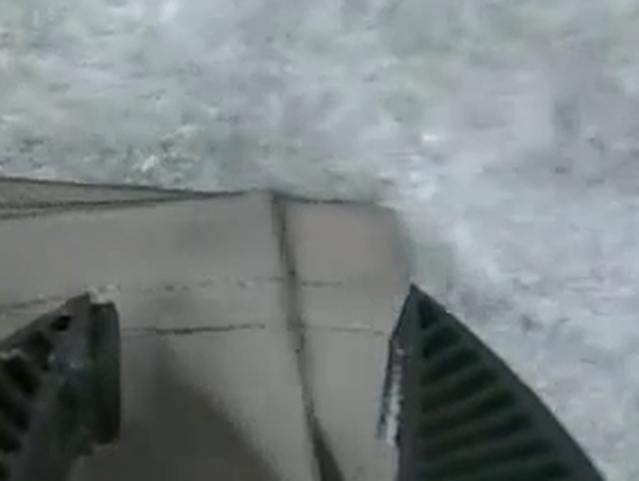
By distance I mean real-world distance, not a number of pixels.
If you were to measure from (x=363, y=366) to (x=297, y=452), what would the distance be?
0.62 inches

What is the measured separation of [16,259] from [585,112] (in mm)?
80

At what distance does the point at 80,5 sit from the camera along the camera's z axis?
13.1 cm

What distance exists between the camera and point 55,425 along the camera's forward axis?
11.2cm

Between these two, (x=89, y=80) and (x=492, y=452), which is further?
(x=89, y=80)

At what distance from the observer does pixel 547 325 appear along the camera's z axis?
0.163 meters

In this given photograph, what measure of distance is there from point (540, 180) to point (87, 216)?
2.50 inches

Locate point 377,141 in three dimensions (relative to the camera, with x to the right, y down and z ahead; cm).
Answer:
(0.8, -1.4, 14.4)

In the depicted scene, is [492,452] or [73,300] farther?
[73,300]

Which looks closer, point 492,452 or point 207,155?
point 492,452

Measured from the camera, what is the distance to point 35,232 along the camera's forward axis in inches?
5.41

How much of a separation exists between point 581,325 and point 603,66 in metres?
0.042

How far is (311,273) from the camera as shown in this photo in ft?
0.480

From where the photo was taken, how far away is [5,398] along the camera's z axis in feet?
0.357

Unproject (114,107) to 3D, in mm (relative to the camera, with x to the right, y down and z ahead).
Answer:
(-28, -18, 139)

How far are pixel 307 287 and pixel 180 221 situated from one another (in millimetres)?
20

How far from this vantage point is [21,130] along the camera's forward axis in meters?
0.139

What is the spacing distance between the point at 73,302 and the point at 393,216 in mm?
48

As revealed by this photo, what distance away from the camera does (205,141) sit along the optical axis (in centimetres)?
14.2

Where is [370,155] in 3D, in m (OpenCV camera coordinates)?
(0.007, -0.012, 0.145)

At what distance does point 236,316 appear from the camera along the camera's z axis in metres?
0.144
